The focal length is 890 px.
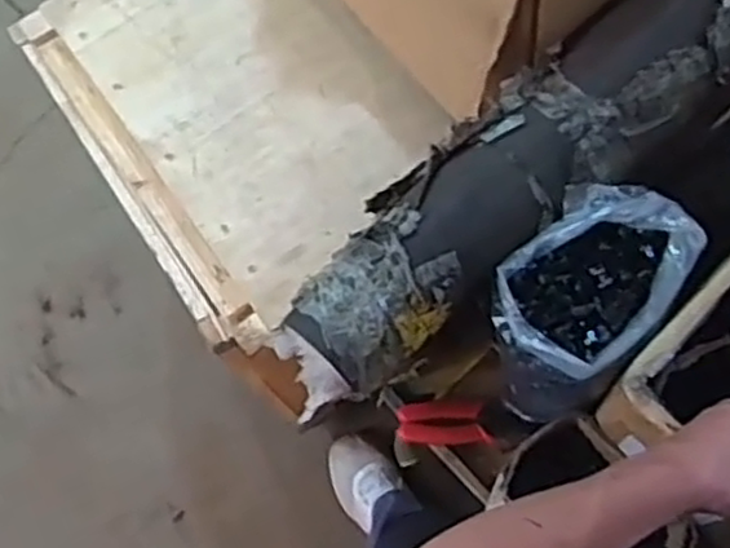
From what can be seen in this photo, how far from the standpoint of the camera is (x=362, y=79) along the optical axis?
3.558 ft

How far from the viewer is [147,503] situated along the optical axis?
63.50 inches

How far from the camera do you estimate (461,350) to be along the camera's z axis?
936 millimetres

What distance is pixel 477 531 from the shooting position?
54.4 centimetres

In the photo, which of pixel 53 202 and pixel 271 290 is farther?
pixel 53 202

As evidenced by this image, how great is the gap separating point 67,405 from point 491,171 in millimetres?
1168

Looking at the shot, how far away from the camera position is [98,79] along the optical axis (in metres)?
1.088

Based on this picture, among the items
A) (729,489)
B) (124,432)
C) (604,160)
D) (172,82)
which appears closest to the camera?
(729,489)

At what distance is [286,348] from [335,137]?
330 millimetres

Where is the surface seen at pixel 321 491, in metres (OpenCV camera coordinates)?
(-0.077, 0.382, 1.564)

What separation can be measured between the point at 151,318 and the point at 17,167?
1.475ft

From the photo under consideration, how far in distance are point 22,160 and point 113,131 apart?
87.2 cm

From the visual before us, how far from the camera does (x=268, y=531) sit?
1562 mm

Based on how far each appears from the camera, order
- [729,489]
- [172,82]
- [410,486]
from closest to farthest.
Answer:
[729,489] → [172,82] → [410,486]

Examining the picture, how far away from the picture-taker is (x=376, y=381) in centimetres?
78.3

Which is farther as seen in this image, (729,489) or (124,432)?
(124,432)

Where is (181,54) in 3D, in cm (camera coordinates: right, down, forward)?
(-22.3, -26.6, 108.5)

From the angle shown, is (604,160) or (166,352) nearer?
(604,160)

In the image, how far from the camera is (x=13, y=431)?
168.2 cm

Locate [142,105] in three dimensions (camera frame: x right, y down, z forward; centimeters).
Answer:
(-26.6, -20.2, 106.8)

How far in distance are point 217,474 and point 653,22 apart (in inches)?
44.09

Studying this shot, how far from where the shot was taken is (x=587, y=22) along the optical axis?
2.812 feet

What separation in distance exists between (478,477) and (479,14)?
17.75 inches
